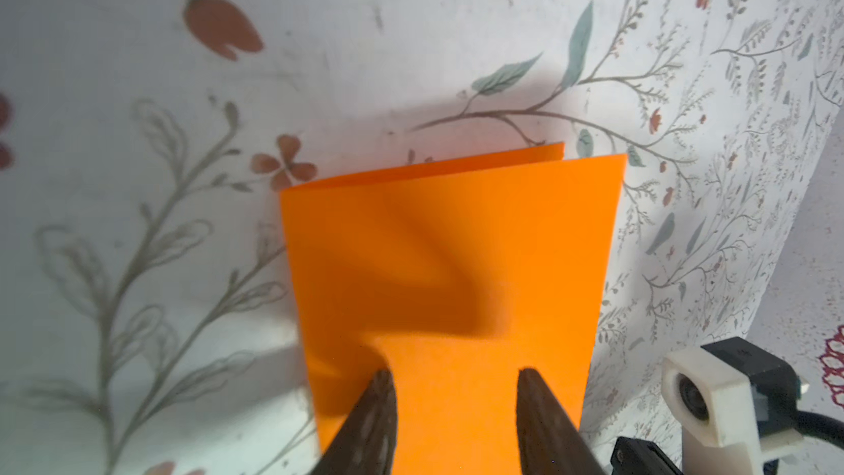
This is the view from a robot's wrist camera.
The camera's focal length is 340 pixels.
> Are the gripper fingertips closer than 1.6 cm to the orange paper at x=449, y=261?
No
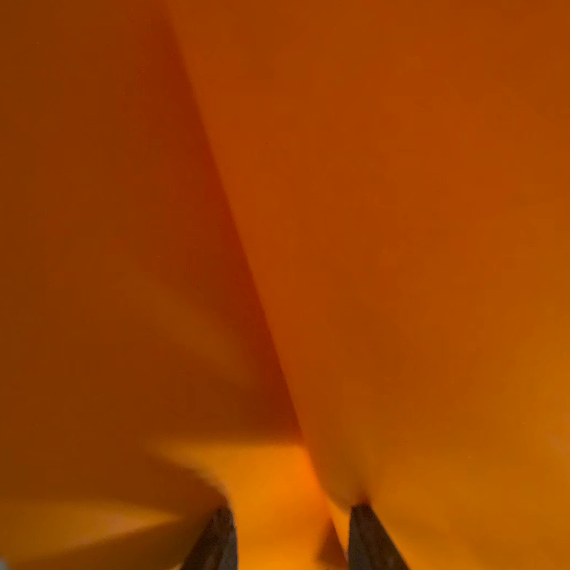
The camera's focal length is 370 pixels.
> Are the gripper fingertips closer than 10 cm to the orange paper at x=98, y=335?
Yes
